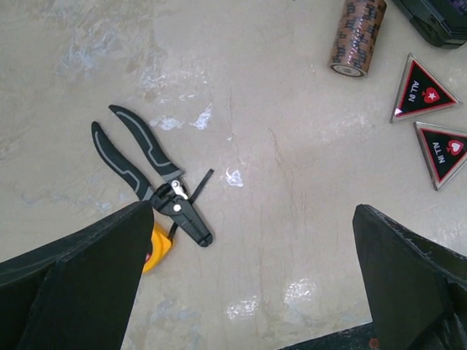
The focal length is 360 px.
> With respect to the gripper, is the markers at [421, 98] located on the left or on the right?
right
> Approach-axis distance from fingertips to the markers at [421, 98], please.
approximately 19.2cm
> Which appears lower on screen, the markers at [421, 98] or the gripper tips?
the gripper tips
